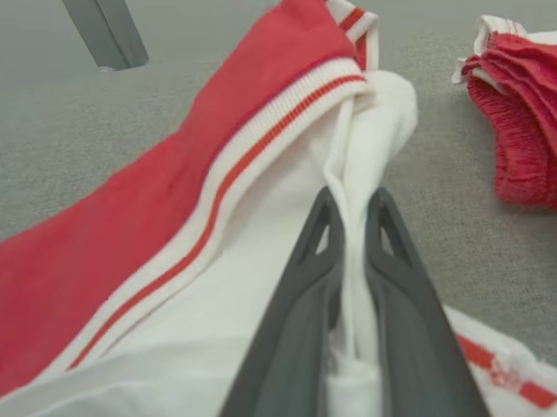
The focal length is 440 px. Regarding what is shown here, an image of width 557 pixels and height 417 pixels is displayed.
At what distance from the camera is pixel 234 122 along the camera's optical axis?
0.123 m

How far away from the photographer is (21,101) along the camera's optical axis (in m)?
0.360

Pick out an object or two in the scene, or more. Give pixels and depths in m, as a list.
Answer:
- garment (33, 262): 0.206 m

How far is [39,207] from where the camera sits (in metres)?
0.250

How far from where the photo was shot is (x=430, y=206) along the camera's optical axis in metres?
0.197

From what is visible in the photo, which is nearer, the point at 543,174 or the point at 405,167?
the point at 543,174

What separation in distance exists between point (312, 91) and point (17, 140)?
0.877 feet

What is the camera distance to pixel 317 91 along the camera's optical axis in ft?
0.364

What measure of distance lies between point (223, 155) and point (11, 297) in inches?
4.92

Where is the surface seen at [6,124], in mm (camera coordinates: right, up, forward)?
(-191, 60, 333)

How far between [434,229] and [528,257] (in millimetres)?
39

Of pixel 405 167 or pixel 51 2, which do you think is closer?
pixel 405 167

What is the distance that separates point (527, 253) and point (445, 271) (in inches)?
1.36

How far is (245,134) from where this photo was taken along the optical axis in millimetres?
119

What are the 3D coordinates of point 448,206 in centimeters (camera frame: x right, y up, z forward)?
(7.7, 0.1, 19.5)

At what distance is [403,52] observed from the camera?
300 millimetres

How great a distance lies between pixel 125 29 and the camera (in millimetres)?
628

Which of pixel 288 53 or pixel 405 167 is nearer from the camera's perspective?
pixel 288 53
